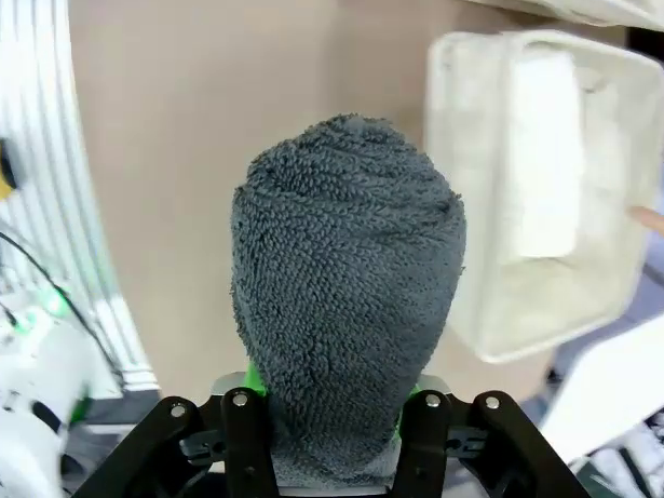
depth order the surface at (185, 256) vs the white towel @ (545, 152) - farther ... The surface at (185, 256).
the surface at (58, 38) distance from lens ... 34.8 cm.
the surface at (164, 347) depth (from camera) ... 39.8 cm.
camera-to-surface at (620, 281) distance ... 35.9 cm.
